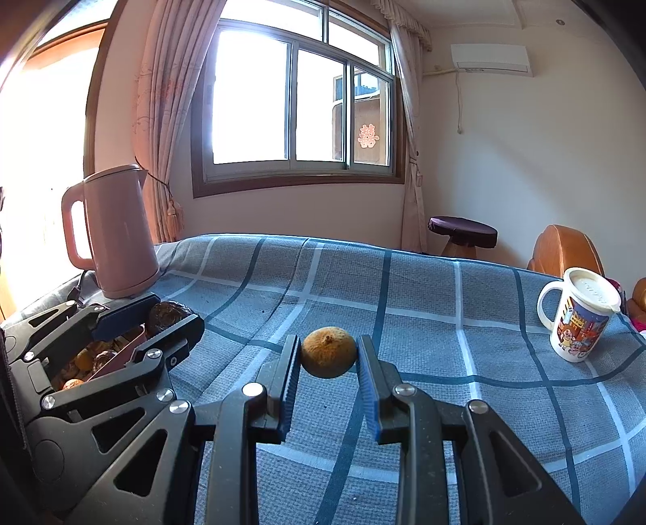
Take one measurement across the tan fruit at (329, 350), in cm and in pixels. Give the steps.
True size ~ 2.4 cm
Edges: (329, 326), (329, 378)
Apparent size = 378 - 326 = 52 px
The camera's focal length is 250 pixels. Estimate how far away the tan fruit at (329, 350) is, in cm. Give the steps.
Depth = focal length * true size / apparent size = 250 * 2.4 / 52 = 11.5 cm
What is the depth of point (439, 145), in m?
2.014
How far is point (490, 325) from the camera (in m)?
0.268
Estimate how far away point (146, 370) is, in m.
0.081
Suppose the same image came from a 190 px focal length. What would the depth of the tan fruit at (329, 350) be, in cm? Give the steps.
Depth = focal length * true size / apparent size = 190 * 2.4 / 52 = 8.8 cm
